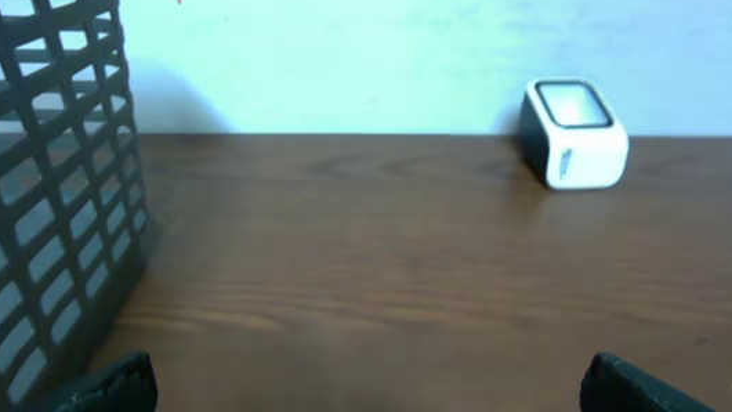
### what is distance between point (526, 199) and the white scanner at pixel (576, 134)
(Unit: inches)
Measured in 3D, the distance from point (526, 199) to the white scanner at pixel (576, 134) is 3.2 inches.

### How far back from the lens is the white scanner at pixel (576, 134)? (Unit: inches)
Along the camera's viewing axis, the white scanner at pixel (576, 134) is 17.7 inches out.

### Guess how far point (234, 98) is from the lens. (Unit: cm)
Point (234, 98) has a depth from the camera of 58.4 centimeters.

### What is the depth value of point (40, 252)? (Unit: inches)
Relative to the camera, point (40, 252) sits at a depth of 9.1 inches.

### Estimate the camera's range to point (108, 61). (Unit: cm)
Looking through the camera, point (108, 61) is about 28.4 centimeters away.

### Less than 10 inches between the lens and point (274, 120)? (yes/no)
No

